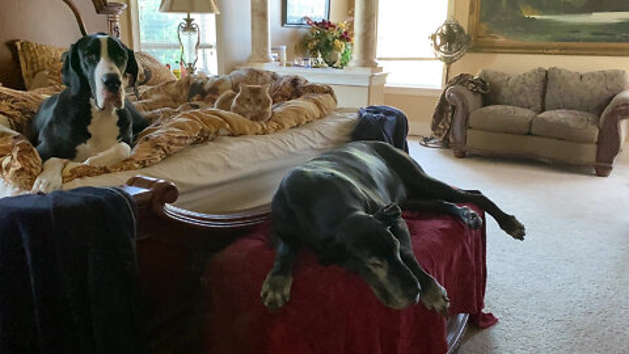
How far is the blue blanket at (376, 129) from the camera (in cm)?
290.2
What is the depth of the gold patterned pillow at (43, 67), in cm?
321.3
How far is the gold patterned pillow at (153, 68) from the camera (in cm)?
372.5
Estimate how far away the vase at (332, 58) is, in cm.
565.2
